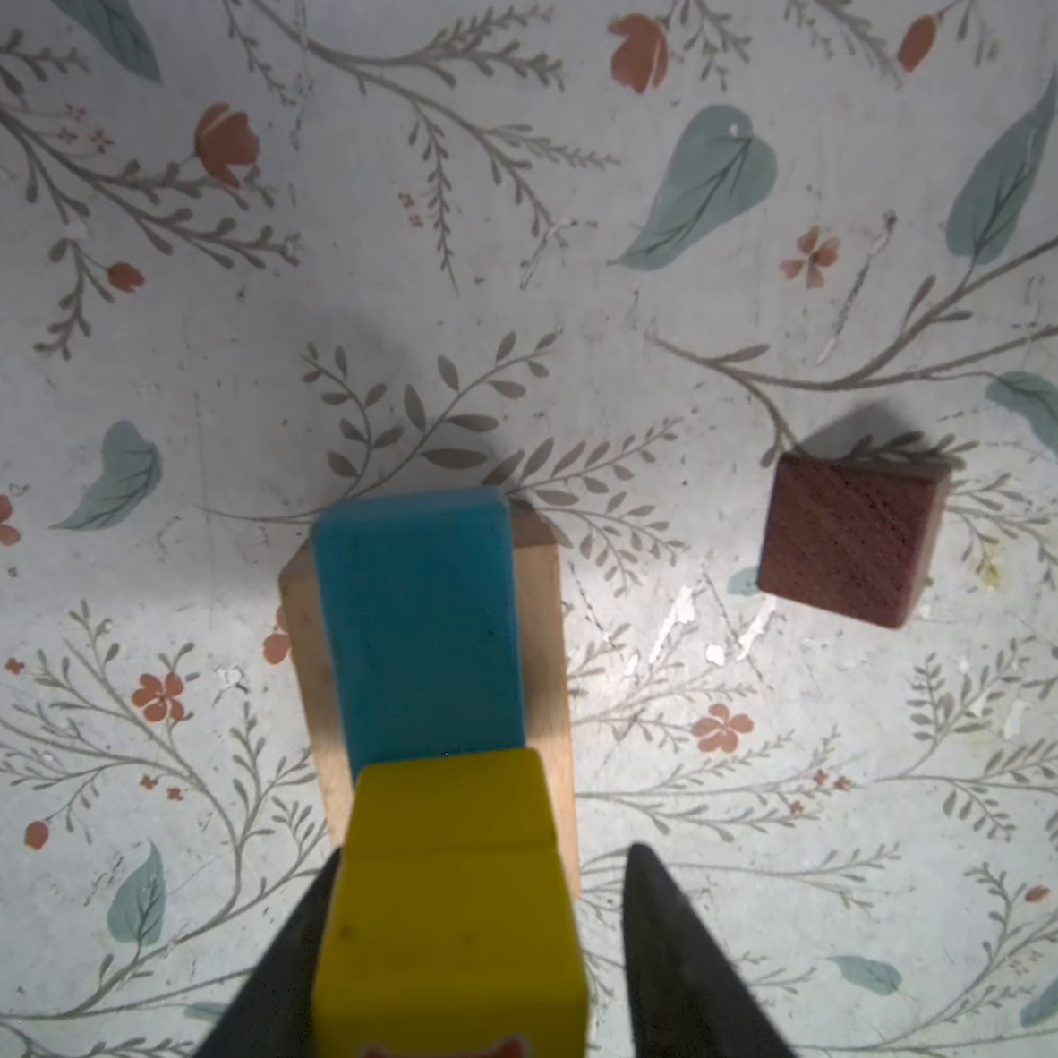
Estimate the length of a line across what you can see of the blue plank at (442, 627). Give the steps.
True span ≈ 2.9 cm
Edges: (328, 645), (517, 616)
Span in pixels = sqrt((517 - 328)^2 + (645 - 616)^2) = 191 px
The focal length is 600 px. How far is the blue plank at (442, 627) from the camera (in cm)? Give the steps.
Distance from the camera = focal length * true span / span in pixels = 600 * 2.9 / 191 = 9.1 cm
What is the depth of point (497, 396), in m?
0.126
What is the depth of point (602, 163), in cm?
11.5
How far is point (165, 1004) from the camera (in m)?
0.167
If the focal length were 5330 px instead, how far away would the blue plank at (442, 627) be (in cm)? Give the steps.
Distance from the camera = focal length * true span / span in pixels = 5330 * 2.9 / 191 = 80.9 cm
